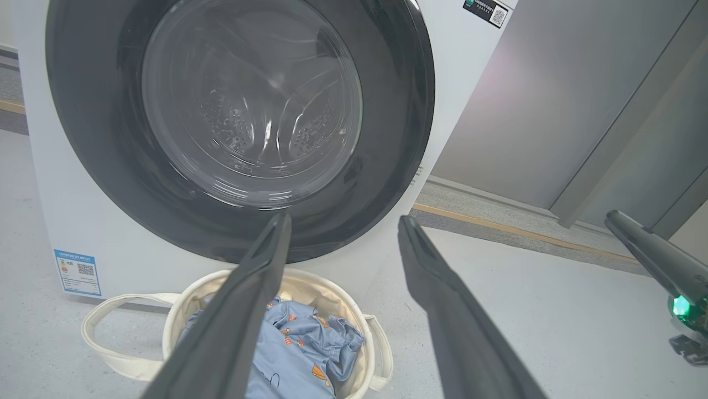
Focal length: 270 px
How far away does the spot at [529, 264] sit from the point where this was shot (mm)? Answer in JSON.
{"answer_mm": 1292}

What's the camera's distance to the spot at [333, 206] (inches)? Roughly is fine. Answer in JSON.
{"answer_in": 18}

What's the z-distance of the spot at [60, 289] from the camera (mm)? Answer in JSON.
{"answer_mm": 538}

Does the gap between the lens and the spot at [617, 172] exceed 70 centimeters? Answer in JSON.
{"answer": true}

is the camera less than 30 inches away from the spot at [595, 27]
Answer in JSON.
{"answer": false}

